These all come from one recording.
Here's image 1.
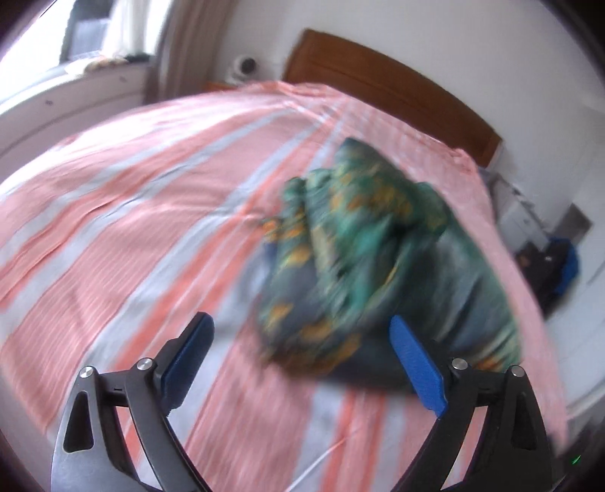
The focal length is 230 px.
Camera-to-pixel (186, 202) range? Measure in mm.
285
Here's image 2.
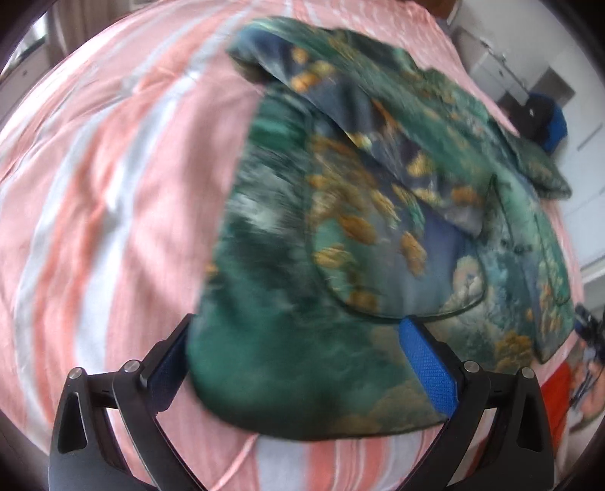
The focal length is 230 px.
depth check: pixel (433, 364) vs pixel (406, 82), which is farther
pixel (406, 82)
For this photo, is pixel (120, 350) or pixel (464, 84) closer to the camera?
pixel (120, 350)
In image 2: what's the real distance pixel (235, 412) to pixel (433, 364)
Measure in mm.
87
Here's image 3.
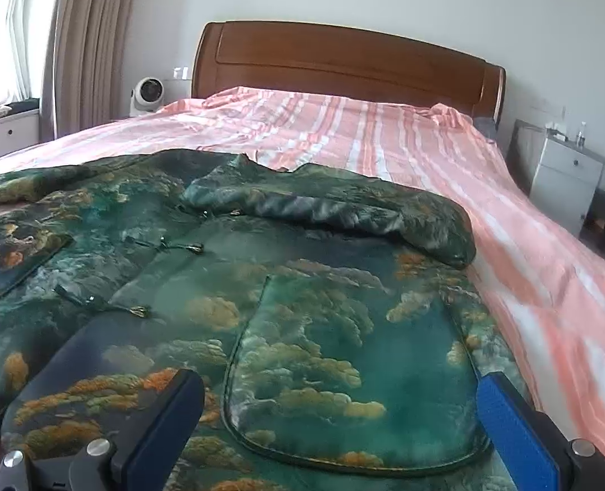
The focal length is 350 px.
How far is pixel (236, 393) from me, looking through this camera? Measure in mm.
159
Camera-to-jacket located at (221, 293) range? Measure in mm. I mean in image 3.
237
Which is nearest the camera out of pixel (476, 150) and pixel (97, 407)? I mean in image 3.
pixel (97, 407)
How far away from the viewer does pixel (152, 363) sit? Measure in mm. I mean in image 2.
65
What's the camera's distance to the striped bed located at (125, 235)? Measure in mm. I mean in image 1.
209
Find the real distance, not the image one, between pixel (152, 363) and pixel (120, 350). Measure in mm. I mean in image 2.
33
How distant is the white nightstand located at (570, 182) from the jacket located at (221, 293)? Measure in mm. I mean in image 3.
2051
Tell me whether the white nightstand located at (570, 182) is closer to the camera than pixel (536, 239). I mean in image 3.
No.
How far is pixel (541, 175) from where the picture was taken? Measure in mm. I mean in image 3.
1538
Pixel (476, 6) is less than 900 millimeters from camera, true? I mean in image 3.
No.
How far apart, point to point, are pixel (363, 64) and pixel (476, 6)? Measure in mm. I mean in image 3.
954
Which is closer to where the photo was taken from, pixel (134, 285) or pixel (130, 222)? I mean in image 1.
pixel (134, 285)
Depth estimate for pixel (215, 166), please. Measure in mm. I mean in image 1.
365
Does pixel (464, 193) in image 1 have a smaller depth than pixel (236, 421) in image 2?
No.
